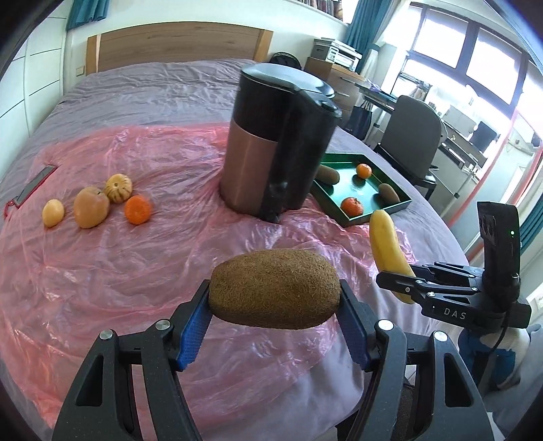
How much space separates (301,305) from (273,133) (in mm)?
219

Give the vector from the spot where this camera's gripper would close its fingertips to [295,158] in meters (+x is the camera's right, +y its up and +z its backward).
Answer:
(0.026, 0.114, -0.092)

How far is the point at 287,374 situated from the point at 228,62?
1690 millimetres

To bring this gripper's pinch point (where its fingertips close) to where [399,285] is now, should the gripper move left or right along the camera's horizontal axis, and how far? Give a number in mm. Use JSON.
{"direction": "right", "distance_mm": 123}

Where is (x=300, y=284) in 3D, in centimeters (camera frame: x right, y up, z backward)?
(1.3, -2.5, -9.2)

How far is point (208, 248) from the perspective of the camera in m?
0.275

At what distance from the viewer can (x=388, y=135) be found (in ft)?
3.757

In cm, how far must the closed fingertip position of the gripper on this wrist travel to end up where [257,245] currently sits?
17.4

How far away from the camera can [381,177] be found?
55.5 cm

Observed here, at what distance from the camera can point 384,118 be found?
1.666m

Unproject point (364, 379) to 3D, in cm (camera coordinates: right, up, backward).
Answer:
(12.2, -19.8, -20.3)

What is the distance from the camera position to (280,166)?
27.6 centimetres

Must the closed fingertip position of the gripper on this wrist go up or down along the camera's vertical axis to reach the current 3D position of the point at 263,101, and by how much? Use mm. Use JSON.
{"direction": "up", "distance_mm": 184}

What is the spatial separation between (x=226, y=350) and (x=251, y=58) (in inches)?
77.48

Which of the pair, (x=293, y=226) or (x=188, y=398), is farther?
(x=293, y=226)

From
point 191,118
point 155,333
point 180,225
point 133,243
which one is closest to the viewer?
point 155,333

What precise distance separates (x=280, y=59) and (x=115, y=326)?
205.9 cm

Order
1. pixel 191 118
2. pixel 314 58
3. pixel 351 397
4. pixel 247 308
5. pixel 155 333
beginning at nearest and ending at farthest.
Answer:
pixel 155 333, pixel 247 308, pixel 351 397, pixel 191 118, pixel 314 58

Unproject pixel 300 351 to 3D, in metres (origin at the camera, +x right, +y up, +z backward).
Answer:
(0.033, -0.142, -0.212)

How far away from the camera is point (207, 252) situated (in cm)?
27.0

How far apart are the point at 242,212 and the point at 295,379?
273 millimetres

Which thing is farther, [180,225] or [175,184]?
[175,184]

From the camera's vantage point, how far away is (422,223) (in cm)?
45.1

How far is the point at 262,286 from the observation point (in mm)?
91

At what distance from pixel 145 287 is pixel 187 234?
10.1 centimetres

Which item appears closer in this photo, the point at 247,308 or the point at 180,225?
the point at 247,308

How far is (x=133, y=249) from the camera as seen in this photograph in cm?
24.9
